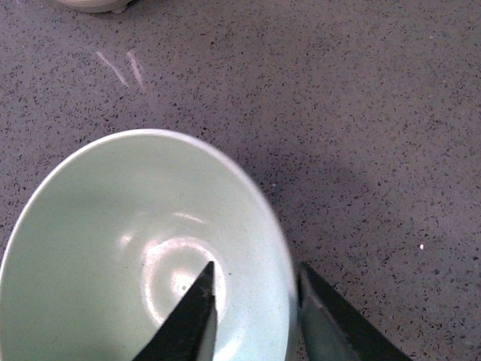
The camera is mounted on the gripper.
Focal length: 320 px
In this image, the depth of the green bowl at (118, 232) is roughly 0.167 metres.
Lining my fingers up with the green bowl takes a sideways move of 0.063 metres left.
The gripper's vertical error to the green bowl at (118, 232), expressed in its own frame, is 0.029 metres down.
